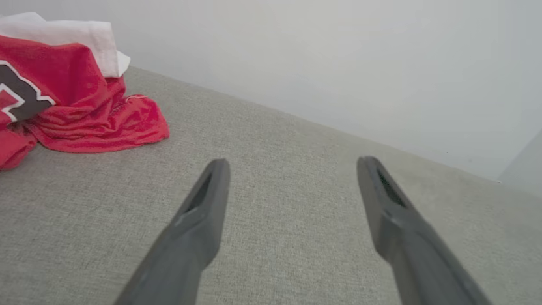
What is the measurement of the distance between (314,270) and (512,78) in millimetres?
623

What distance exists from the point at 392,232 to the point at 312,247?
191 millimetres

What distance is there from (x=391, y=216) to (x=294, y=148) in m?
0.29

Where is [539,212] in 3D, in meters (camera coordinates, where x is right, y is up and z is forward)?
(0.375, -0.086, 0.424)

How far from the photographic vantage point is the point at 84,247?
0.21 m

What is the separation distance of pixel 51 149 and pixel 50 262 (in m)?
0.10

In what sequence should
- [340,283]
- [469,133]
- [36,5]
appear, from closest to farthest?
1. [340,283]
2. [36,5]
3. [469,133]

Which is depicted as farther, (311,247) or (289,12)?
(289,12)

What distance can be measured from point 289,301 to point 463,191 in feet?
0.99

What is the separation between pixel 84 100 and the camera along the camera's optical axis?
0.25 metres

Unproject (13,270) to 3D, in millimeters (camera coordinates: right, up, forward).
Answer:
(-142, -65, 189)

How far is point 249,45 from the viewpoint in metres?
0.55

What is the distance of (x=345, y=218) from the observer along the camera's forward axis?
0.29 m

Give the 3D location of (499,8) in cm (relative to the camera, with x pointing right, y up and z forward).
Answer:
(40.7, 25.6, 51.3)

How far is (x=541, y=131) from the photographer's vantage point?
0.68m

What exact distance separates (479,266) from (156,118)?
0.33 metres

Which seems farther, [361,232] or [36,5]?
[36,5]

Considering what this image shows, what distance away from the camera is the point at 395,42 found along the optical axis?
0.55 metres

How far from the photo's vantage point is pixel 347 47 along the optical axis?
1.819 feet

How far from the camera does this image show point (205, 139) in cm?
32.9

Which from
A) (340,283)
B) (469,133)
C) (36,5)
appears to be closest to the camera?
(340,283)

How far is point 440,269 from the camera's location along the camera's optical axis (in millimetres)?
63

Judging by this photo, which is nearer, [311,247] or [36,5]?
[311,247]
